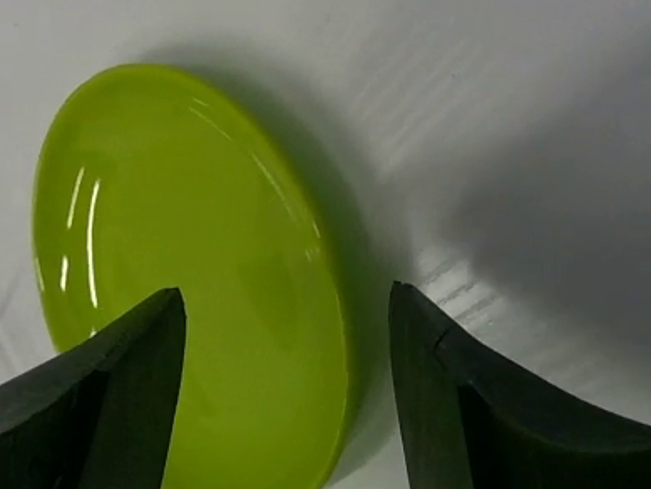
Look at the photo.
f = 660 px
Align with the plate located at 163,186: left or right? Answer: Left.
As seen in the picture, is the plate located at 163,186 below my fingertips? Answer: No.
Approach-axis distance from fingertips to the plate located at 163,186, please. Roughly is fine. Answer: 7 centimeters.
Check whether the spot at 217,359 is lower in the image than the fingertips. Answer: Yes.
